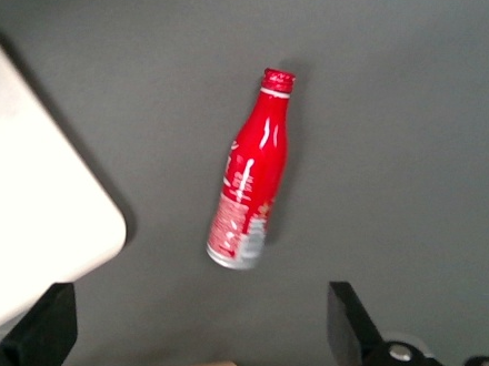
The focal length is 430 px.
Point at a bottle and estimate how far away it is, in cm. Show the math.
Location: (259, 148)
Edge pixels: (229, 267), (279, 69)
Span in pixels = √((279 - 229)² + (267 - 69)²) = 204 px
Physical span ≈ 18.5 cm
Distance = focal length · physical span / span in pixels = 430 · 18.5 / 204 = 39.0 cm
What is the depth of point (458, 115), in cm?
39.7
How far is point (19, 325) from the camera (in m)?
0.11
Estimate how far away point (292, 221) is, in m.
0.43
